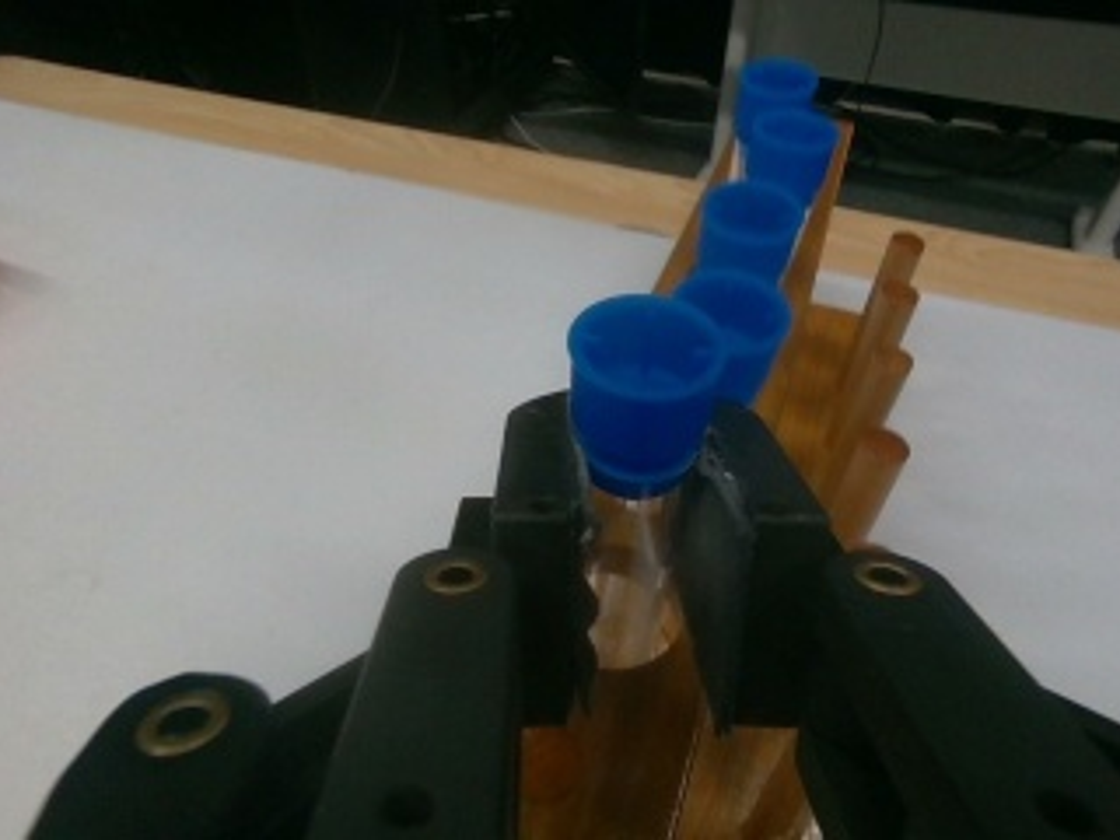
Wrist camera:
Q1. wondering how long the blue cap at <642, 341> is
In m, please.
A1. 0.020 meters

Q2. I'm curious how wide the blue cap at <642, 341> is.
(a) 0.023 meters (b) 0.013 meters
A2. (b) 0.013 meters

